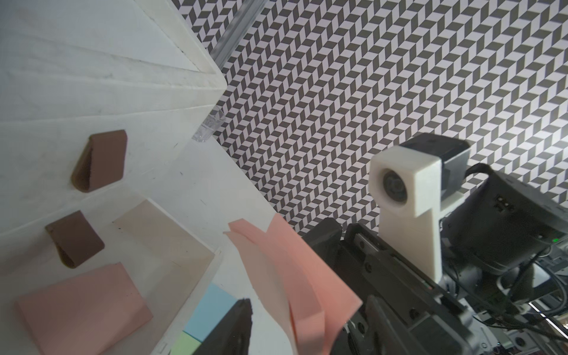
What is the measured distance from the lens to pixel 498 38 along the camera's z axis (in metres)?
0.487

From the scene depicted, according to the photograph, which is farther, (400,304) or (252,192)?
(252,192)

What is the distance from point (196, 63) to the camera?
0.672 feet

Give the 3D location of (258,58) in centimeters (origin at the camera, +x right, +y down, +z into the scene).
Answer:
(-13.1, -39.3, 63.8)

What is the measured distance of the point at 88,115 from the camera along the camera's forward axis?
94 mm

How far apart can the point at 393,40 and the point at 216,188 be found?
0.599 meters

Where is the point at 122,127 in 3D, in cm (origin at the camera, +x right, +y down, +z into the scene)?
(-10.5, -3.4, 11.8)

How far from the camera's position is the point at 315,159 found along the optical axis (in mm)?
691

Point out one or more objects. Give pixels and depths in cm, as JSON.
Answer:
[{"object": "open bottom drawer", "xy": [172, 246], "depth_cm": 28.7}]

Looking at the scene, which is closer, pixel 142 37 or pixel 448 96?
pixel 142 37

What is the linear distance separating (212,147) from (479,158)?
0.780 meters

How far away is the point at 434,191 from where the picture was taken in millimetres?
108

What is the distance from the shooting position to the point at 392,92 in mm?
573

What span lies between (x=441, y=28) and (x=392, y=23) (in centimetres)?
12.1

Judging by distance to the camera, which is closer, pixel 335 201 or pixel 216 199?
pixel 216 199

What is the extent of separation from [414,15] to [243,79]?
50.9 centimetres

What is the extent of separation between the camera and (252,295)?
0.388 m

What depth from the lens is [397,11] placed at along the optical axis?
0.519 meters
